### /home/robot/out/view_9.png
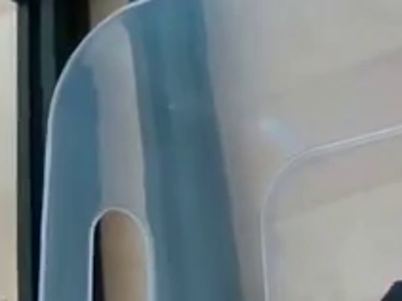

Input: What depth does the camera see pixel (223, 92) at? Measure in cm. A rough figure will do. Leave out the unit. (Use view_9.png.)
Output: 24
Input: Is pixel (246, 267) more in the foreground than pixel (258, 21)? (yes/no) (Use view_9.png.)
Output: Yes.
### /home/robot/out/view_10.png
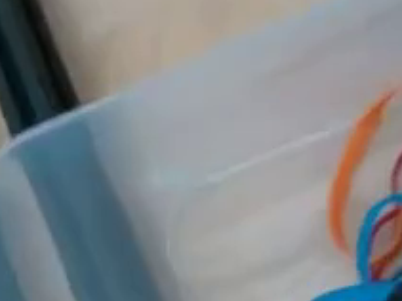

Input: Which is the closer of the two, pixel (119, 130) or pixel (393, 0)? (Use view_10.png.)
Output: pixel (393, 0)
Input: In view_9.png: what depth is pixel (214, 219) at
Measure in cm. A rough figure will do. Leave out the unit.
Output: 22
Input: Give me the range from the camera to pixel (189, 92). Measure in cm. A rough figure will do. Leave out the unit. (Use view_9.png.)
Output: 24
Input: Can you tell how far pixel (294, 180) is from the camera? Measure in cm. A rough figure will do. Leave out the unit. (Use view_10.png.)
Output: 23
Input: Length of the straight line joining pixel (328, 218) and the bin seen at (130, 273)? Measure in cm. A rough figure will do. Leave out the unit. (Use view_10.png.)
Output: 8
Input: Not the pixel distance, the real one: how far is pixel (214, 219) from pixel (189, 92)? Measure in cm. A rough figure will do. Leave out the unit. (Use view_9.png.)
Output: 5
